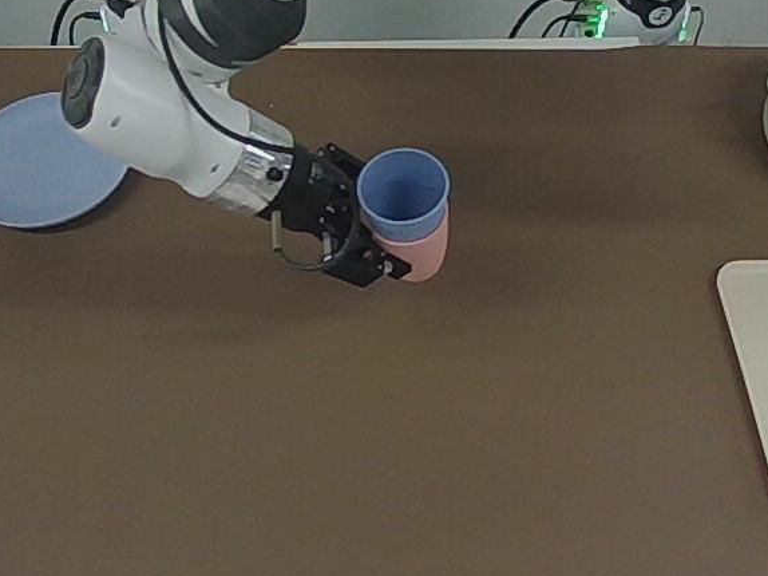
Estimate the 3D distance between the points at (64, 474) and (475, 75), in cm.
75.1
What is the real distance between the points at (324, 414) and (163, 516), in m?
0.193
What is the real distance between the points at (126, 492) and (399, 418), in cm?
29.6
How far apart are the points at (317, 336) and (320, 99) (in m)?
0.376
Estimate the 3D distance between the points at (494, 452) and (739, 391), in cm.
28.9
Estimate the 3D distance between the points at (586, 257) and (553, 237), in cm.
4.9
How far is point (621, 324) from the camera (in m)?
0.984
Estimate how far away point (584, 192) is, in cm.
109.8
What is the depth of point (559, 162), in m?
1.125
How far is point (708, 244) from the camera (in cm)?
104.3
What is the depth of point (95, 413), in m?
0.904
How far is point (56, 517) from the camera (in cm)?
84.0
